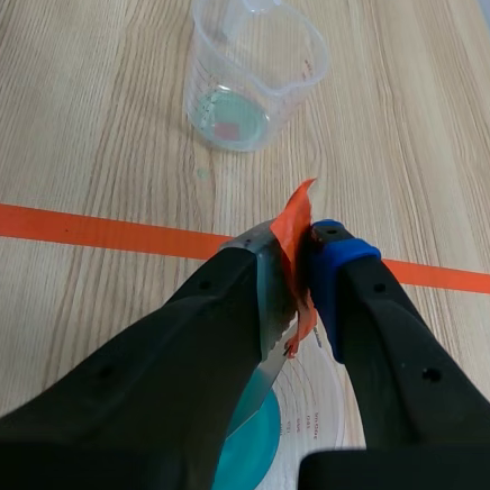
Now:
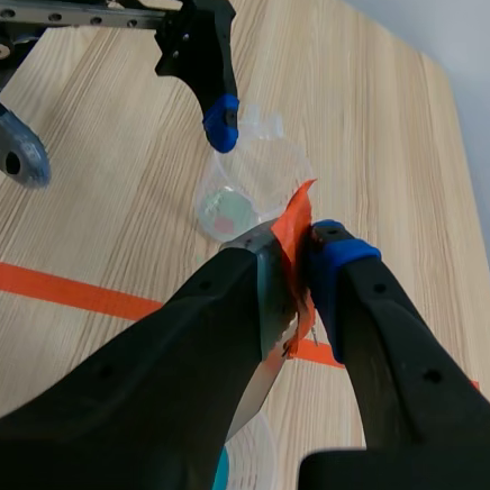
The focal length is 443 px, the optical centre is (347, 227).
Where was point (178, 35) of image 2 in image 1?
out of view
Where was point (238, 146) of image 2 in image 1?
[228, 39]
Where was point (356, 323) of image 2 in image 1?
on the gripper
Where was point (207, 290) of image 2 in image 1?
on the gripper
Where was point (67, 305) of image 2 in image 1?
[45, 240]
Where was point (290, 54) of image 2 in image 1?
out of view
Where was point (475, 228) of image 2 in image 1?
out of view
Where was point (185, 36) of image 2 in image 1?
out of view
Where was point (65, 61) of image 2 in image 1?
out of view
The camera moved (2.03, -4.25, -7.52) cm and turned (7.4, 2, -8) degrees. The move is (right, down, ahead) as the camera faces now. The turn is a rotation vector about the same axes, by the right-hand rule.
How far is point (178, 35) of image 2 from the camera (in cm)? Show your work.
Match in image 1: out of view, so can't triangulate
Depth by eye ≈ 25.9 cm
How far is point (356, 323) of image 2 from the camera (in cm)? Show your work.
Match in image 1: it moves with the camera, so can't triangulate
Depth by eye ≈ 9.1 cm
